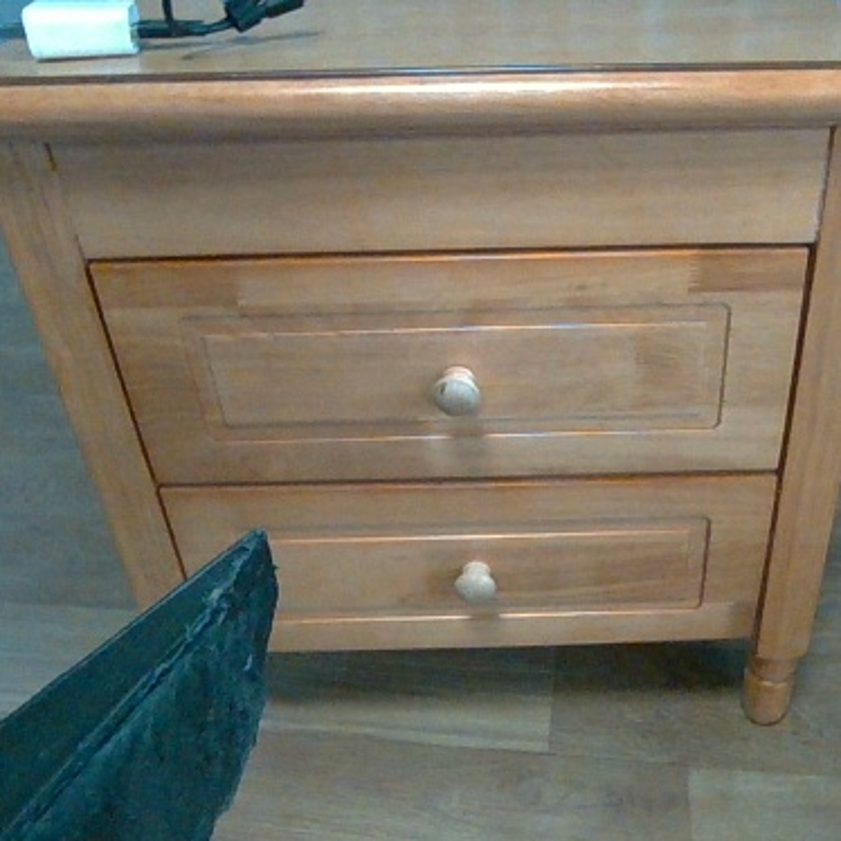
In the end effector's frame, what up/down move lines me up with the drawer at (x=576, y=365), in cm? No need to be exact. 18 centimetres down
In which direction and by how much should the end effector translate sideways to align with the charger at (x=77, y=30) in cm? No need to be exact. 23 centimetres left
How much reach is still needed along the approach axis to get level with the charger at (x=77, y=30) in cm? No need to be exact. 36 centimetres
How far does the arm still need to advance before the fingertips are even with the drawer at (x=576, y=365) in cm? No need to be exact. 34 centimetres
